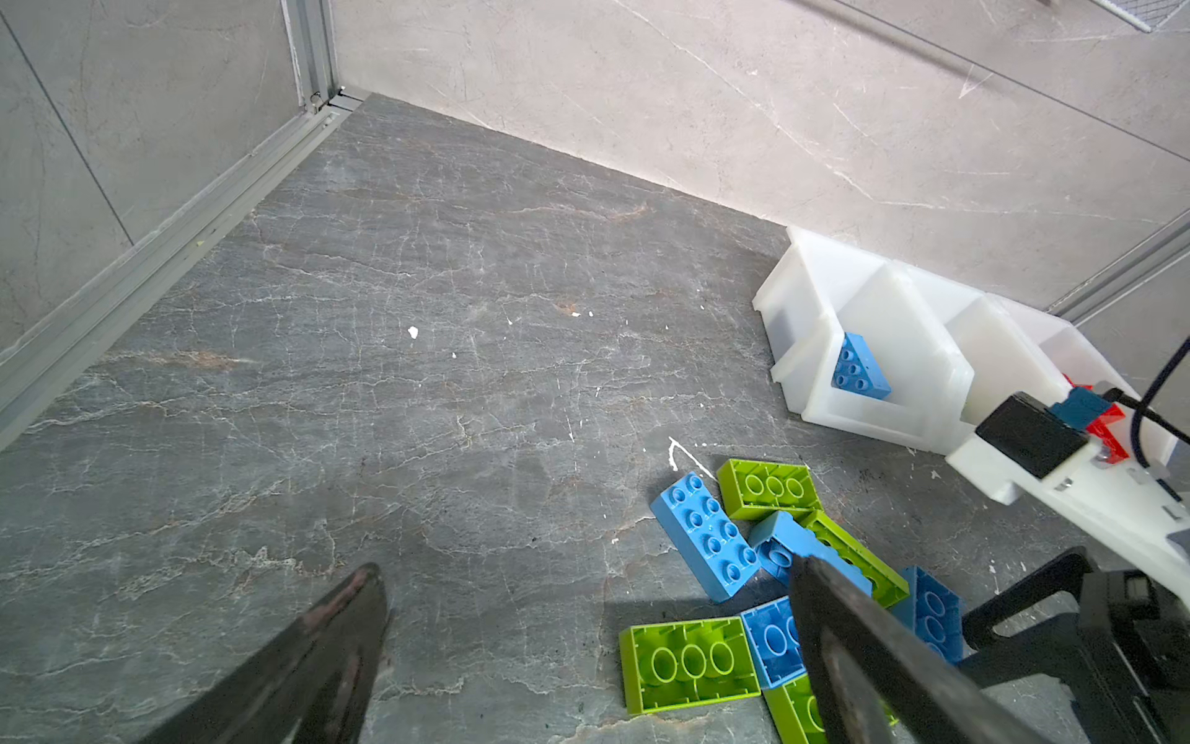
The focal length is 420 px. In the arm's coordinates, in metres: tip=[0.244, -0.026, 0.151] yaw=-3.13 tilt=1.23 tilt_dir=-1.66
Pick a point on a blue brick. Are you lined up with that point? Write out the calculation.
Blue brick: pixel (857, 370)
Going straight down, the gripper lands at: (511, 684)
Gap right in the image ~ 0.284 m
Gap up in the image ~ 0.218 m
Image right, in the arm's axes = (cos(yaw), sin(yaw)) = (cos(-3.13), sin(-3.13)) = (-1.000, -0.012)
Image up, in the arm's axes = (-sin(yaw), cos(yaw)) = (0.012, -1.000)
Move = gap right * image right + gap up * image up = 0.284 * (-1.000, -0.012) + 0.218 * (0.012, -1.000) = (-0.281, -0.221) m
Goal = tip + move = (0.244, -0.026) + (-0.281, -0.221) = (-0.037, -0.247) m
Distance to move = sqrt((-0.281)**2 + (-0.221)**2) = 0.357 m
Lined up (within 0.02 m)? 0.357 >= 0.02, so no
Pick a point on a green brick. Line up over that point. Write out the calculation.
Green brick: pixel (688, 662)
Going straight down, the gripper lands at: (511, 684)
Gap right in the image ~ 0.086 m
Gap up in the image ~ 0.008 m
Image right, in the arm's axes = (cos(yaw), sin(yaw)) = (cos(-3.13), sin(-3.13)) = (-1.000, -0.012)
Image up, in the arm's axes = (-sin(yaw), cos(yaw)) = (0.012, -1.000)
Move = gap right * image right + gap up * image up = 0.086 * (-1.000, -0.012) + 0.008 * (0.012, -1.000) = (-0.086, -0.009) m
Goal = tip + move = (0.244, -0.026) + (-0.086, -0.009) = (0.158, -0.035) m
Distance to move = sqrt((-0.086)**2 + (-0.009)**2) = 0.086 m
Lined up already (within 0.02 m)? 0.086 >= 0.02, so no
